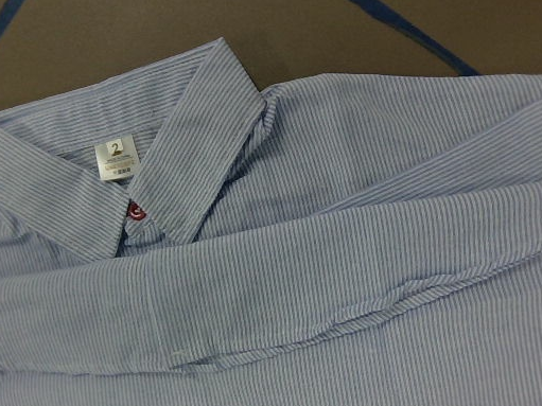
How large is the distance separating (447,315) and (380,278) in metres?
0.042

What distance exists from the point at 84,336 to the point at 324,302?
14.0 centimetres

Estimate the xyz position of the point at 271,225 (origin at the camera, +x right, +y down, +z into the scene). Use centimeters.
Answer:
(0.0, 1.2, 27.0)

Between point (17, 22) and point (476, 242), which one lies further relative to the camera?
point (17, 22)

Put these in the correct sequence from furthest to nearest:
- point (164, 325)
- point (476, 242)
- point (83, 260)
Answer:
point (83, 260), point (164, 325), point (476, 242)

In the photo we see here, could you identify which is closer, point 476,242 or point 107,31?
point 476,242

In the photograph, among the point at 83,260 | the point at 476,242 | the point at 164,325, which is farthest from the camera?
the point at 83,260

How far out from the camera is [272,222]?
27.0 centimetres

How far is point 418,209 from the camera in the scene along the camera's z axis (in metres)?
0.246

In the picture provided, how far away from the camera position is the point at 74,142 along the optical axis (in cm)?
29.2

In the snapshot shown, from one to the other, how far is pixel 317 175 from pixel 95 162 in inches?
5.18

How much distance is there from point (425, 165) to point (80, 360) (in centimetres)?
22.2

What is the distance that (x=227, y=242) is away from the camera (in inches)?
10.30

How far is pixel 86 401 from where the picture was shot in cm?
28.4

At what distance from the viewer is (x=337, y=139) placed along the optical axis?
0.267 metres

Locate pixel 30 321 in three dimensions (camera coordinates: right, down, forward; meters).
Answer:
(-0.142, 0.070, 0.284)

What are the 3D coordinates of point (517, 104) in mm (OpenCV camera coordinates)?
(128, -51, 260)

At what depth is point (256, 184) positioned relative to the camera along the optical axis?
272 mm

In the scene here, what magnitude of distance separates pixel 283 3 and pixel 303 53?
0.106 feet

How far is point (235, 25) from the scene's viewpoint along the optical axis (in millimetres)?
295

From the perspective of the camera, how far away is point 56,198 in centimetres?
29.4

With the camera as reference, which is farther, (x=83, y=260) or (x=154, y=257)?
(x=83, y=260)

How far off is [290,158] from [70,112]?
0.446 ft
